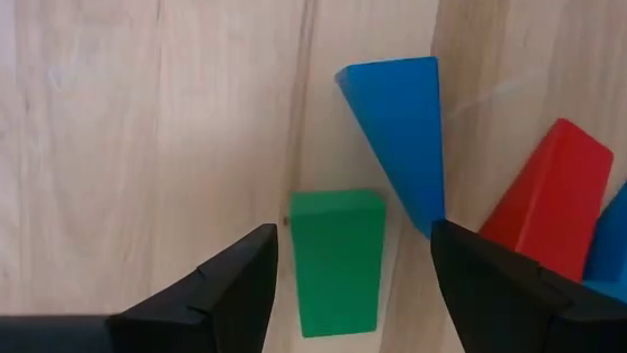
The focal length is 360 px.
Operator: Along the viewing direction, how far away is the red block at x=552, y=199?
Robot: 0.127 meters
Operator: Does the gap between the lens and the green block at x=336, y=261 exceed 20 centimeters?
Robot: no
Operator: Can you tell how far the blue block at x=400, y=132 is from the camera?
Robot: 0.101 meters
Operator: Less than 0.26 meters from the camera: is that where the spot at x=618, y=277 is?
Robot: yes
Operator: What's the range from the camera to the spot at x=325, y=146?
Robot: 0.133 meters
